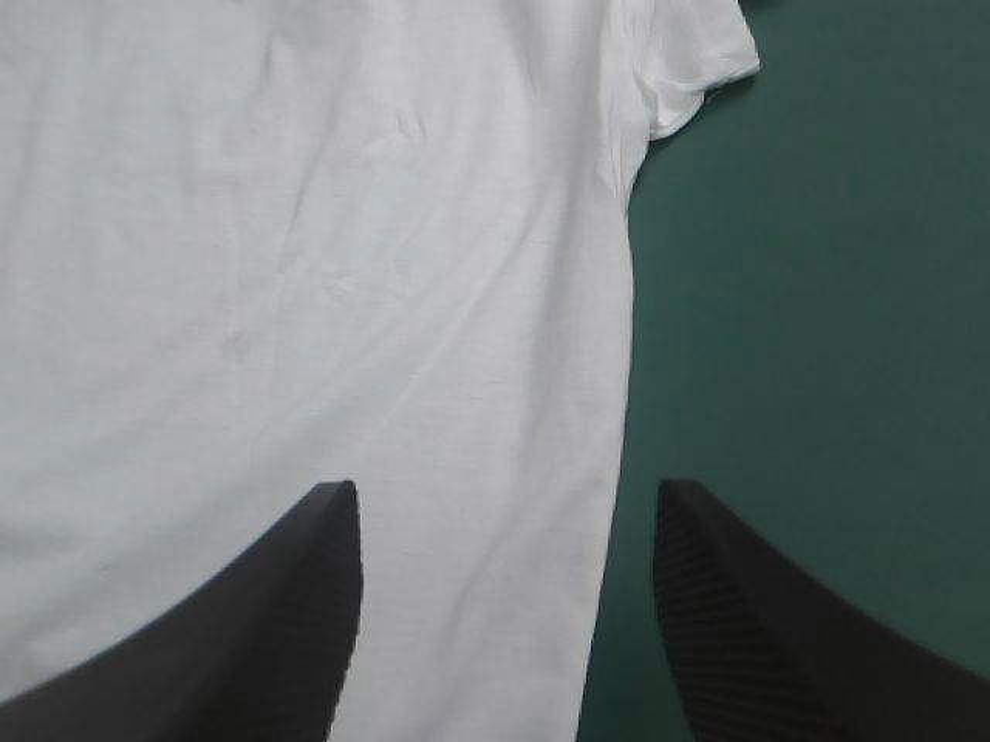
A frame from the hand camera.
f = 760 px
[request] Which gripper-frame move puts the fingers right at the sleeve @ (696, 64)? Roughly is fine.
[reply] Right 84 millimetres, up 66 millimetres and forward 240 millimetres
